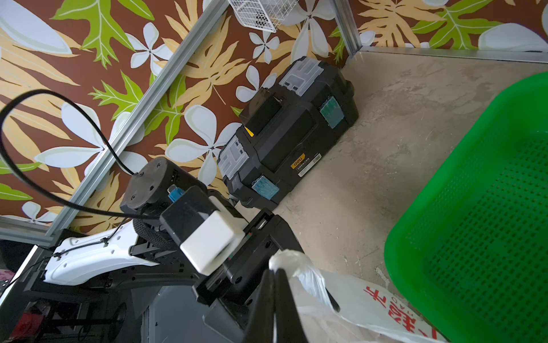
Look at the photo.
Query: Of the spot at <254, 14> and the spot at <61, 287>, which is a longer way from the camera?
Result: The spot at <254, 14> is further.
Query: Could you estimate how far the spot at <108, 133> is from the camera?
Result: Looks like 49.0 cm.
Query: Tell me the distance from the viewpoint to the spot at <61, 190>.
Result: I'd estimate 49.5 cm.
Query: Which is closest to the camera between the spot at <94, 195> and the spot at <175, 306>?
Result: The spot at <94, 195>, I think.
Query: Now find how far the spot at <61, 190> is from the spot at <61, 287>.
Result: It's about 29.8 cm.
Query: I want to know how far the spot at <481, 165> is from the camera.
Result: Estimated at 32.3 cm.
Query: Tell me the distance between the spot at <254, 14> and the spot at <108, 133>.
Result: About 45.3 cm apart.
Query: how far between the spot at <175, 306> and the spot at <94, 195>
Result: I'd say 45.8 cm.
